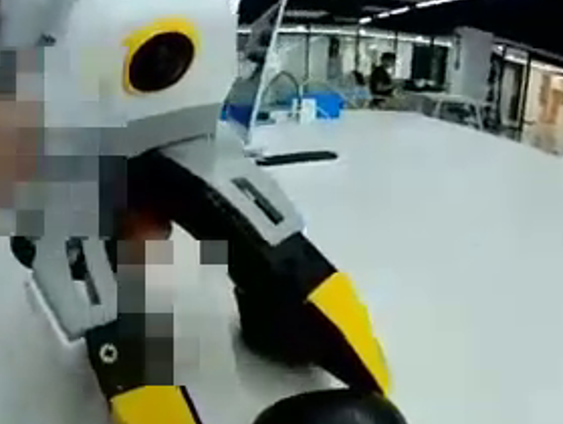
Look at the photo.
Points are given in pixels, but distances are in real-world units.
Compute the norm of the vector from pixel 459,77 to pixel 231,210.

Straight line: 6.043m.

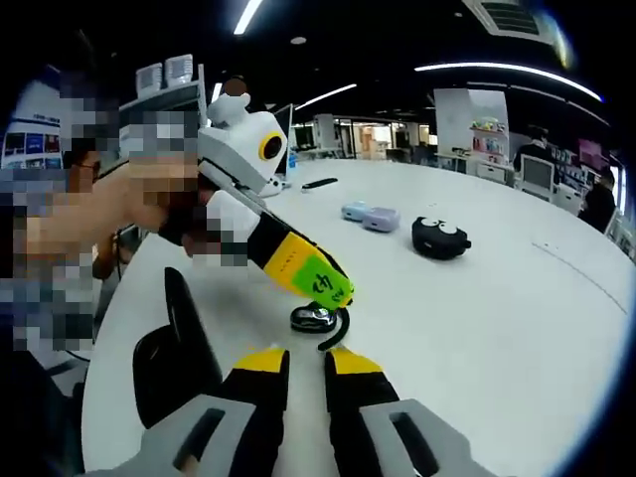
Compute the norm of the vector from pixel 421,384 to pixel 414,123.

Straight line: 5.969m.

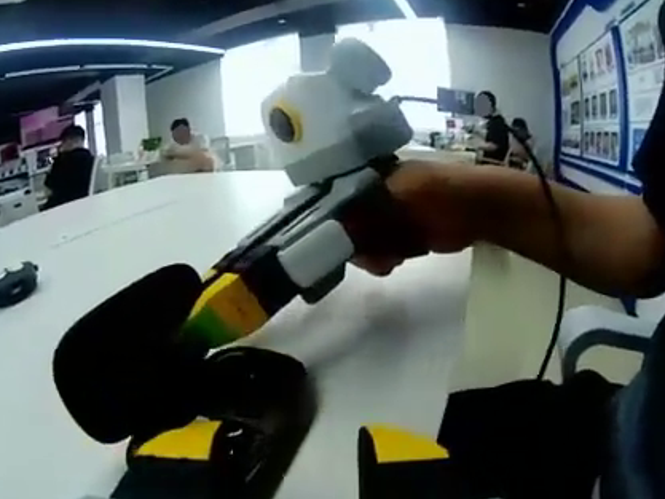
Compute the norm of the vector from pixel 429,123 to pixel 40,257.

Straight line: 4.698m.

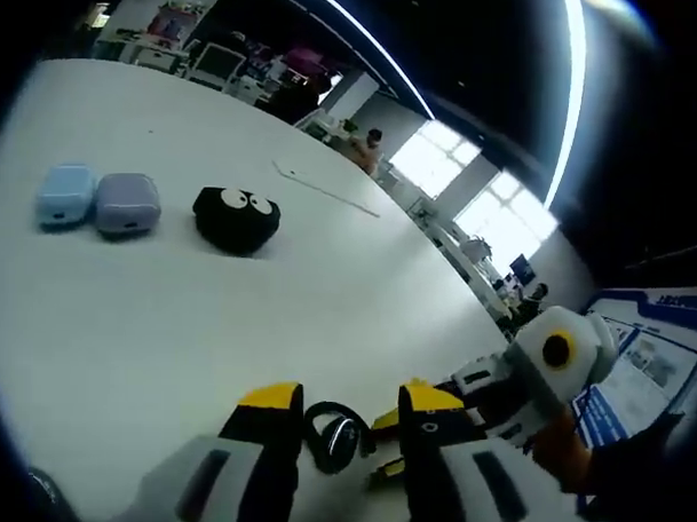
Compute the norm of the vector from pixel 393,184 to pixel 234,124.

Straight line: 4.113m.

